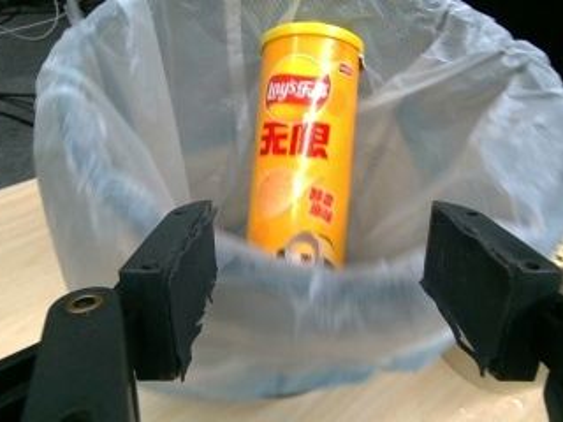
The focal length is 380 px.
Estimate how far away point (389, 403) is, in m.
0.35
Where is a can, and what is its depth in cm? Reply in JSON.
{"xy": [305, 141], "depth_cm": 23.0}
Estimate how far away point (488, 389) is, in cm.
36.4
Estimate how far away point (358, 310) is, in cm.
14.1
